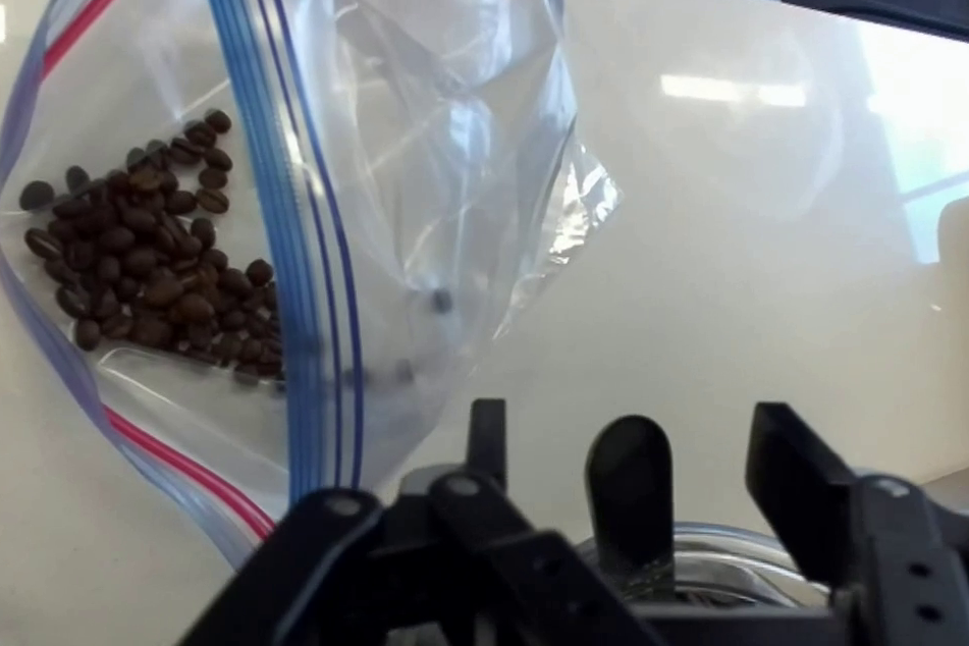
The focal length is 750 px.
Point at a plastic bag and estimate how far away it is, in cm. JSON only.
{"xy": [420, 192], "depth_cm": 18.6}
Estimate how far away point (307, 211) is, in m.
0.168
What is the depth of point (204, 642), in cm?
8.7
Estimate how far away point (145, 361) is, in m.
0.239
